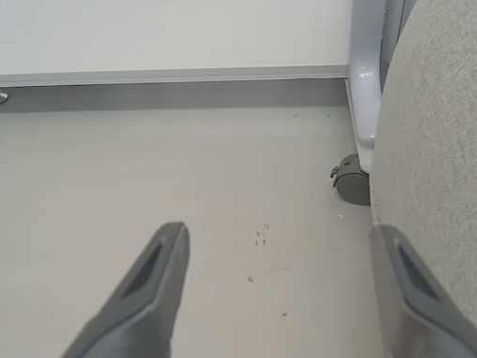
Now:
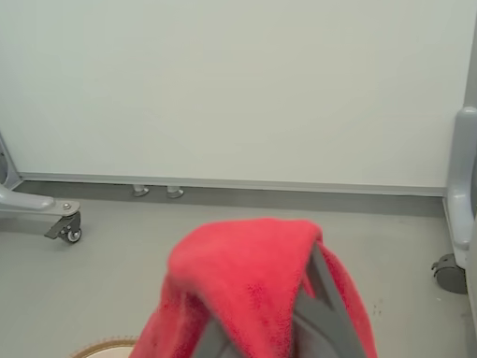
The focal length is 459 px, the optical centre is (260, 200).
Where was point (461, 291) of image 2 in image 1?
[366, 202]
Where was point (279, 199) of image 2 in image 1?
[138, 96]
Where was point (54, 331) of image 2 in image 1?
out of view
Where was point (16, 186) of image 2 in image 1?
out of view
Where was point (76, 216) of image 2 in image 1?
out of view
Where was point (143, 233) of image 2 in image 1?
out of view
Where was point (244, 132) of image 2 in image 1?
out of view
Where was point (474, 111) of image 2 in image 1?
out of view
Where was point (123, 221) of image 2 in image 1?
out of view
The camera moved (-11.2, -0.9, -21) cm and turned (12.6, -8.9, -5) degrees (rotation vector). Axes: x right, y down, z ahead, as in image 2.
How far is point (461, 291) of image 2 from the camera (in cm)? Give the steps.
In image 1: (366, 202)
Lens distortion: small
Corrected for the turn = (366, 202) rotated by (-12.6, 8.9, 5) degrees = (444, 321)
Shift in y = 321 - 291 = 30 px
Pixels from centre = 321 - 200 = 121 px
Depth = (focal length · move down - pixels from centre · move ahead) / shift = (459 · (-0.9) - 121 · (-21)) / 30 = (-413.1 - (-2541)) / 30 = 2127.9 / 30 = 70.9 cm
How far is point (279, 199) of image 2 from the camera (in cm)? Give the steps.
In image 1: (138, 96)
Lens distortion: small
Corrected for the turn = (138, 96) rotated by (-12.6, 8.9, 5) degrees = (219, 194)
Shift in x = 219 - 279 = -60 px
Pixels from centre = 219 - 260 = -41 px
Depth = (focal length · move right - pixels from centre · move ahead) / shift = (459 · (-11.2) - (-41) · (-21)) / (-60) = (-5140.8 - 861) / (-60) = -6001.8 / (-60) = 100.0 cm
